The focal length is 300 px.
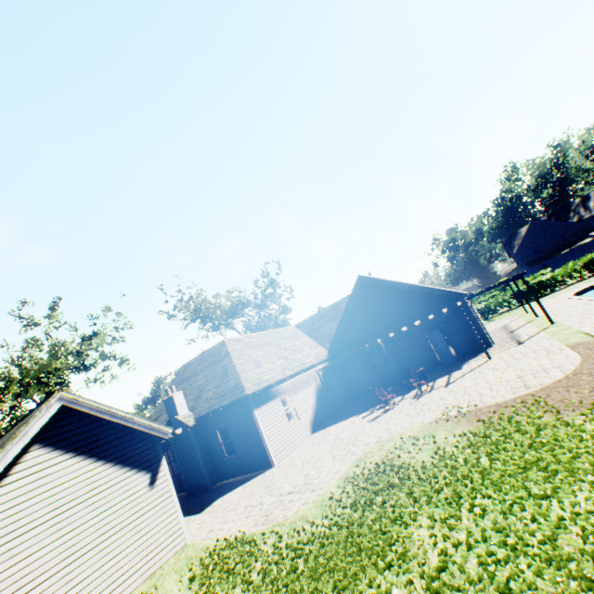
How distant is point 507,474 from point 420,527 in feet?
6.37

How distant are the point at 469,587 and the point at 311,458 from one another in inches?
363

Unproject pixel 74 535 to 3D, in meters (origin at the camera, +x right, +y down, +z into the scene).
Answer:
(-5.75, 6.16, 7.68)

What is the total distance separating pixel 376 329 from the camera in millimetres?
21281

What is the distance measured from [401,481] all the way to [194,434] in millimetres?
12081

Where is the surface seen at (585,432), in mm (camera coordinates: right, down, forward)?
(5735, 2687, 5910)

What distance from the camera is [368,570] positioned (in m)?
4.87

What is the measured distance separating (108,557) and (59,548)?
1259 millimetres

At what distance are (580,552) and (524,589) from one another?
2.79 ft

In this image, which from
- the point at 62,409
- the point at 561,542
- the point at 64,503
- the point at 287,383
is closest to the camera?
the point at 561,542

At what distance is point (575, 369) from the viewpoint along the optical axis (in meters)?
9.09

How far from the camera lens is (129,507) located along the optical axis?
29.0 ft

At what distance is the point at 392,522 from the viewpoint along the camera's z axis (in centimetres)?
582

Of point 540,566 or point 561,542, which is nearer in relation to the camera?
point 540,566

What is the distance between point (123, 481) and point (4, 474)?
9.47 ft

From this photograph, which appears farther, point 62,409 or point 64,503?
point 62,409

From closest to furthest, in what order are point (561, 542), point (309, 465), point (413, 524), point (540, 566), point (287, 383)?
point (540, 566) < point (561, 542) < point (413, 524) < point (309, 465) < point (287, 383)

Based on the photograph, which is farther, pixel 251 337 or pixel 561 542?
pixel 251 337

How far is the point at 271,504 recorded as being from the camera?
955cm

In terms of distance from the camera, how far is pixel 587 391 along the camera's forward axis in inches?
296

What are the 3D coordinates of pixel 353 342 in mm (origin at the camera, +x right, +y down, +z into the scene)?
(4198, 3435, 22203)

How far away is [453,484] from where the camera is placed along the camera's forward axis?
241 inches

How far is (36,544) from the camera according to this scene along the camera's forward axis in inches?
280
